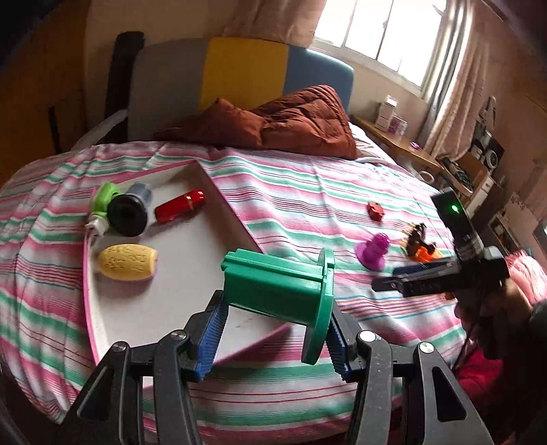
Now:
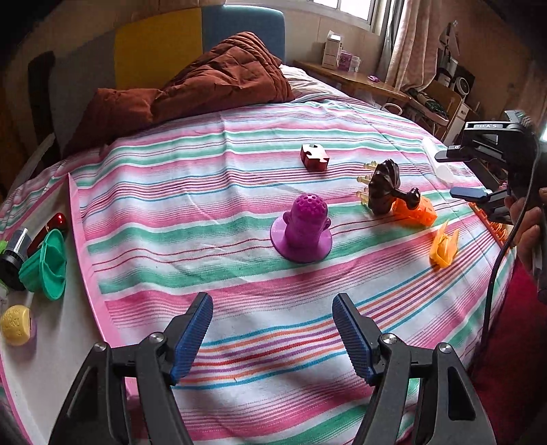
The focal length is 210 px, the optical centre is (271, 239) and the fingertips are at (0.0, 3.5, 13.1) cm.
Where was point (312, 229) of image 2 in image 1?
[381, 253]
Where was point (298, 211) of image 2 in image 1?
[376, 241]
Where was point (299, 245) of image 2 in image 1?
[371, 260]
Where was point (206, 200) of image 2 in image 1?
[316, 221]
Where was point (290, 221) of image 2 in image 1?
[370, 246]
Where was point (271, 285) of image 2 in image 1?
[358, 276]
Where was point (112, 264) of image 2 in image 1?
[258, 241]
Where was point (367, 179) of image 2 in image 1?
[408, 232]
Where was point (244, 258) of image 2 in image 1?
[343, 260]
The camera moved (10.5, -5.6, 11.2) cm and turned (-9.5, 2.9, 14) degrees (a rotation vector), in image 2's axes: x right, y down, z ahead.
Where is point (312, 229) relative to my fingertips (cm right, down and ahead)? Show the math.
Match in image 1: (381, 253)
Lens distortion: too large to triangulate
Depth by eye ≈ 16.0 cm
Right of the camera = (x - centre x) · depth / focal length = (312 - 271) · 16.0 / 210 = 3.1 cm
Down from the camera = (y - centre y) · depth / focal length = (229 - 239) · 16.0 / 210 = -0.8 cm
Offset = (right, down, depth) - fingertips = (3.1, -0.8, 16.0) - (0.0, 3.5, 13.1) = (3.1, -4.3, 2.9) cm
Between the fingers? no
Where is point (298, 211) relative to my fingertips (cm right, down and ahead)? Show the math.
Match in image 1: (376, 241)
Lens distortion: too large to triangulate
Depth by eye ≈ 15.8 cm
Right of the camera = (x - centre x) · depth / focal length = (298 - 271) · 15.8 / 210 = 2.0 cm
Down from the camera = (y - centre y) · depth / focal length = (211 - 239) · 15.8 / 210 = -2.1 cm
Offset = (right, down, depth) - fingertips = (2.0, -2.1, 15.8) - (0.0, 3.5, 13.1) = (2.0, -5.6, 2.7) cm
Between the fingers? no
